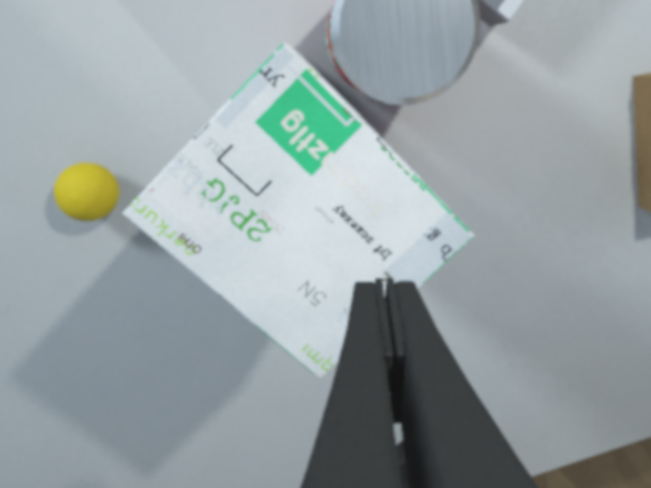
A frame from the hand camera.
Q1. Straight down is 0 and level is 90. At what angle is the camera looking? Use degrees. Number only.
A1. 19

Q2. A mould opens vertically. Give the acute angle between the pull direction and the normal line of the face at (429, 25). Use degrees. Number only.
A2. 0

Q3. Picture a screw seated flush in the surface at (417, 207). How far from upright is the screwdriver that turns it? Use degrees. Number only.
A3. 0

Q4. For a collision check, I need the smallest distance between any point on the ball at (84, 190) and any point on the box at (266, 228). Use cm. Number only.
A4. 8.2

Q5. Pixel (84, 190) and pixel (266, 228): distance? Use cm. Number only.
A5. 22.3

